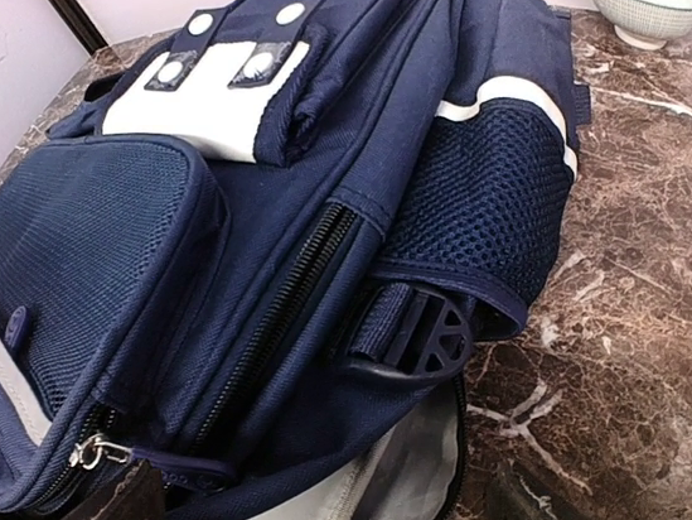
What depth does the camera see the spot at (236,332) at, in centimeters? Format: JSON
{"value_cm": 11.6}
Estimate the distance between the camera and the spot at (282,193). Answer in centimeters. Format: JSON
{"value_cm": 13.7}
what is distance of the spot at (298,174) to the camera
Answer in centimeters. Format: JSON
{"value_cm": 13.9}
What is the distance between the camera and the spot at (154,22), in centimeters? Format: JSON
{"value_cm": 56.1}
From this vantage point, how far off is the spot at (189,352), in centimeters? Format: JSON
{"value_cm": 11.6}
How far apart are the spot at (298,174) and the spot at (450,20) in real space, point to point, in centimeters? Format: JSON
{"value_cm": 11.0}
